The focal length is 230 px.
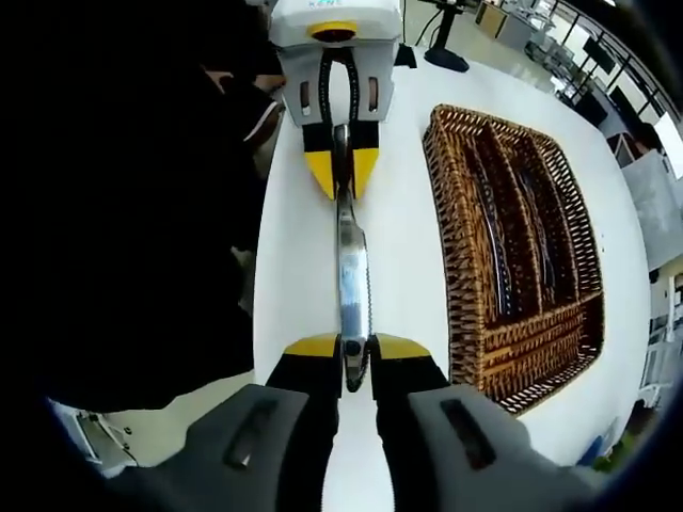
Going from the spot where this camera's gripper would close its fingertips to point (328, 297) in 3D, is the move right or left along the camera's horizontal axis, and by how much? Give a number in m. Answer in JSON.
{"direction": "left", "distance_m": 0.035}

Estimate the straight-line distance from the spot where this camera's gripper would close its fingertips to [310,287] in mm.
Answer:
92

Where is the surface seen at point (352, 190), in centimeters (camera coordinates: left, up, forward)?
(0.1, 4.0, 19.0)

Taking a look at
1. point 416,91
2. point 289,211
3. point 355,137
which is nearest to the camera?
point 355,137

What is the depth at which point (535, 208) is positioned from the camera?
0.236 m

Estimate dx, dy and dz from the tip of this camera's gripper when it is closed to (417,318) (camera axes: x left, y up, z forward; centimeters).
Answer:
(-4.9, -2.2, 7.0)

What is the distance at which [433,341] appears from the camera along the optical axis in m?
0.190

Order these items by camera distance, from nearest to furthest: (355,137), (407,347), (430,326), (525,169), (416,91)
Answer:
(407,347), (355,137), (430,326), (525,169), (416,91)

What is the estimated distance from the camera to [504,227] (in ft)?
0.727

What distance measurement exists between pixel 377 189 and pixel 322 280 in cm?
11.2

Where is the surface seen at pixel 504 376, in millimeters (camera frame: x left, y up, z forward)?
(-165, -153, 170)

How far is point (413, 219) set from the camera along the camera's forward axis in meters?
0.231

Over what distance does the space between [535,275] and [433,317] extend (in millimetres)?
114

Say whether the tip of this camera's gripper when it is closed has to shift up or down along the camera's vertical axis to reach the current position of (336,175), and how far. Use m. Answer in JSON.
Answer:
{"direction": "up", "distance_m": 0.106}

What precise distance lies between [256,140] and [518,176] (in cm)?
67.5

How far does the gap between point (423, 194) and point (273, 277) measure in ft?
0.592

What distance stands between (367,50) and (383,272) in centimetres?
18.8

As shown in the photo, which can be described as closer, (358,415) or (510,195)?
(358,415)

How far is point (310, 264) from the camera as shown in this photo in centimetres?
21.1

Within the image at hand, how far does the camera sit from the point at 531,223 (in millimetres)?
230

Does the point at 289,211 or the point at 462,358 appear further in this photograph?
the point at 289,211

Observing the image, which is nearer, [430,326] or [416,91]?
[430,326]

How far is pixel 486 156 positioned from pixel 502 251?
0.127 metres

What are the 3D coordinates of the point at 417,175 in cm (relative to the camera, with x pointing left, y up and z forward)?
(-7.5, 7.2, 24.9)

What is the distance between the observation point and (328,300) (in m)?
0.200

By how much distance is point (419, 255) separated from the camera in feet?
0.715

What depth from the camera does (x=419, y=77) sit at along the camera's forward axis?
32.6cm
